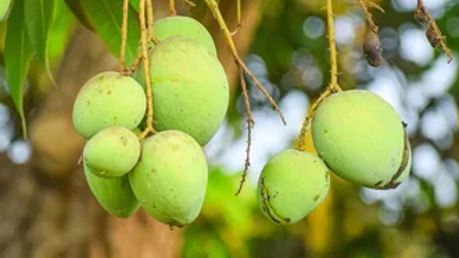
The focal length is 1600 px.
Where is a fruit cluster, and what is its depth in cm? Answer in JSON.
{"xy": [175, 128], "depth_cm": 114.0}
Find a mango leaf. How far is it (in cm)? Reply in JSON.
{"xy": [18, 54], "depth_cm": 154.7}
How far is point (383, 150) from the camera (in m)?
1.174
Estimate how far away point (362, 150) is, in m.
1.169
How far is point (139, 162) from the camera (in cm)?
110.2
